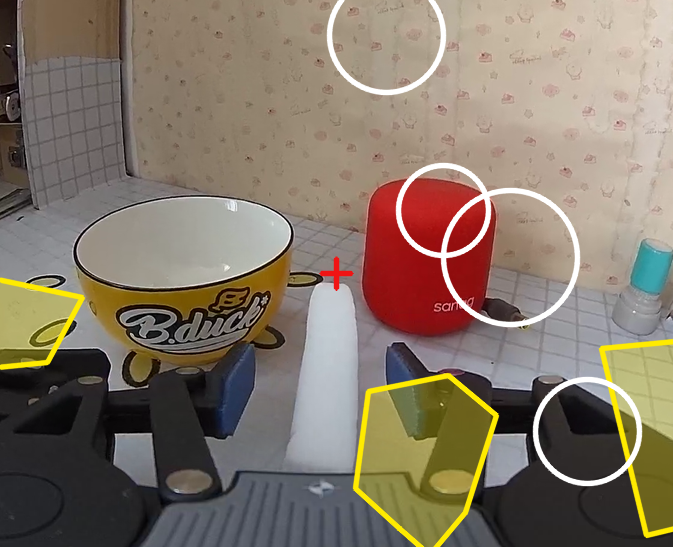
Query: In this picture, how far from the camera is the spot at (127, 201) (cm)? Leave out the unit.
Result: 43.2
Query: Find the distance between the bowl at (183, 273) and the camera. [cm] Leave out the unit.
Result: 25.2
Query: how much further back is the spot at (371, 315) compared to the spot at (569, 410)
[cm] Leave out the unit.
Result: 19.7
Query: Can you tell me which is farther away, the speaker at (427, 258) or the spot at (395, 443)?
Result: speaker at (427, 258)
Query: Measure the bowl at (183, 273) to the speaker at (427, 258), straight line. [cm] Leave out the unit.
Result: 13.9
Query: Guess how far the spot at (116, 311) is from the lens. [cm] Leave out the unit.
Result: 17.6
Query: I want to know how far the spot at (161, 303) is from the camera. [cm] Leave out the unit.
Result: 17.1
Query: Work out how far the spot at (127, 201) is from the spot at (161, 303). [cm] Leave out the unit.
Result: 31.3
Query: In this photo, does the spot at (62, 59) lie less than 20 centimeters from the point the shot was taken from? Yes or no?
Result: No
